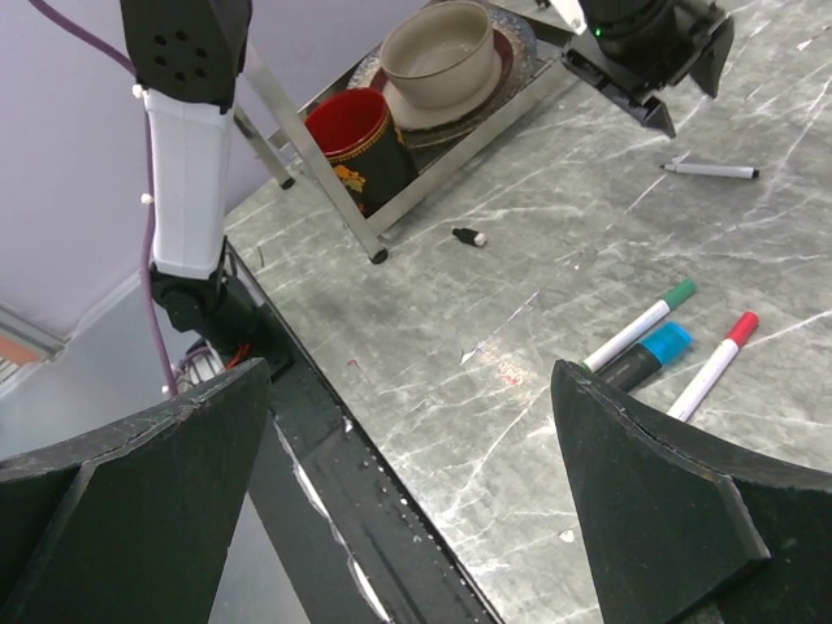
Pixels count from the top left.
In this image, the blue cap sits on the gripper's right.
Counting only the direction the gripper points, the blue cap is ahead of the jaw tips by 161 millimeters.
